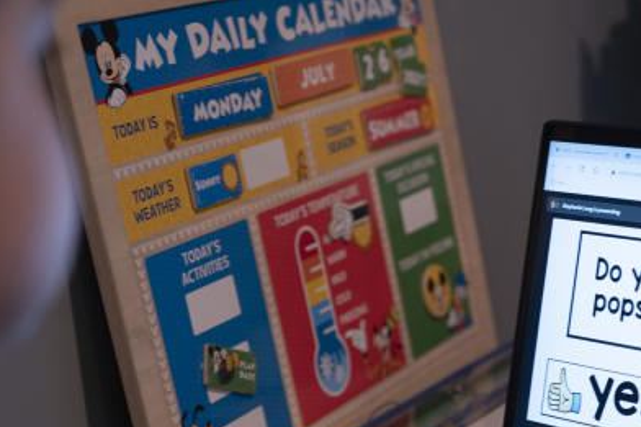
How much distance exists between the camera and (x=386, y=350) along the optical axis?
1.21m

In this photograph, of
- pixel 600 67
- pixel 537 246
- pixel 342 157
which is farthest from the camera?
pixel 600 67

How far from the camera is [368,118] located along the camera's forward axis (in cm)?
121

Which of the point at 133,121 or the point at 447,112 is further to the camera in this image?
the point at 447,112

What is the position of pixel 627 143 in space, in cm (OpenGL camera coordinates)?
(21, 5, -94)

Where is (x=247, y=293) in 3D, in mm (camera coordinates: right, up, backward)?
(-55, -61, -1083)

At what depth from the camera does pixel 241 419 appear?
1.06m

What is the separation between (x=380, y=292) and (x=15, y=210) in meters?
0.76

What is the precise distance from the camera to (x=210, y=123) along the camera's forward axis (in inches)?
42.1

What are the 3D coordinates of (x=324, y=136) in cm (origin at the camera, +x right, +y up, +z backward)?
(0, 6, -117)

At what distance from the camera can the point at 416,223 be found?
1.26 m

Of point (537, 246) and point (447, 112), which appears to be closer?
point (537, 246)

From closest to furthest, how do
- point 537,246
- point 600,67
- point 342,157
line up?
point 537,246 → point 342,157 → point 600,67

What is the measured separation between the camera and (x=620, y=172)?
944 millimetres

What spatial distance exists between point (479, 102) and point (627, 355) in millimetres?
560

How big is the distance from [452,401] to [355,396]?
0.09 metres

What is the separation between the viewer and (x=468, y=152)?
4.68 ft

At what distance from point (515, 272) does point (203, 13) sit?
59 cm

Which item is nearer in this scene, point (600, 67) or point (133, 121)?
point (133, 121)

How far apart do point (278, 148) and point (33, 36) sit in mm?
652

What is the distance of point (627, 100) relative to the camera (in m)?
1.69

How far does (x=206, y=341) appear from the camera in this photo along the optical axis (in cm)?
104

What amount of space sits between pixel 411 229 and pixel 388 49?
0.53 ft
